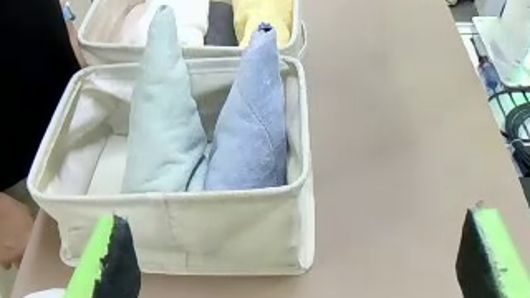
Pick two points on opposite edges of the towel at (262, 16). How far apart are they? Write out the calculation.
True size: about 8.3 cm
Edges: (234, 16), (292, 16)
Size in the image = 292 - 234 = 58 px
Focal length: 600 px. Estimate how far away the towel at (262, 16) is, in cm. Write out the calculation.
Depth = focal length * true size / size in the image = 600 * 8.3 / 58 = 85.9 cm
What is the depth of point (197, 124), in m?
0.660
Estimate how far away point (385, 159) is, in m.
0.752
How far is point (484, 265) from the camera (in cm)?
11.7
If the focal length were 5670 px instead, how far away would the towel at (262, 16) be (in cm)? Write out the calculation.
Depth = focal length * true size / size in the image = 5670 * 8.3 / 58 = 811.4 cm
